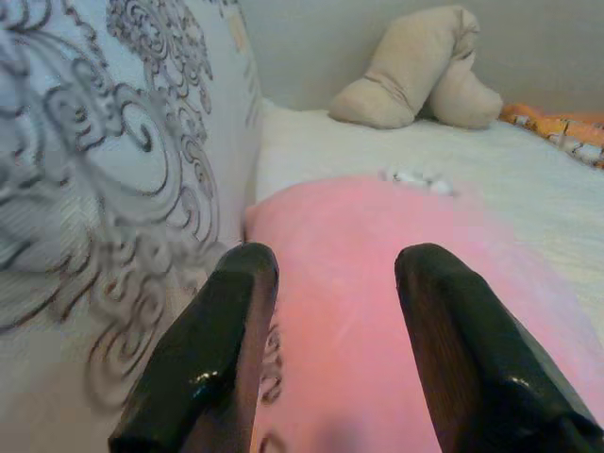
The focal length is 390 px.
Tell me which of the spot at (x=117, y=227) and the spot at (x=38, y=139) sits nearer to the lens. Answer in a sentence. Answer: Pretty sure it's the spot at (x=38, y=139).
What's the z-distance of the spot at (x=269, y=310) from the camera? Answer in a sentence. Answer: Its depth is about 9 cm.
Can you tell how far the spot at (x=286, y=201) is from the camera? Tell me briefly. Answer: Looks like 33 cm.
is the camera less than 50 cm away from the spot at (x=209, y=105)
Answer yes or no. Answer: yes
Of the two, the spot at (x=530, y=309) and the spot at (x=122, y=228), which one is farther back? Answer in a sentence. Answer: The more distant is the spot at (x=530, y=309).
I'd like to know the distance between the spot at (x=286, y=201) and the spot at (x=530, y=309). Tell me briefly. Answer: roughly 20 cm
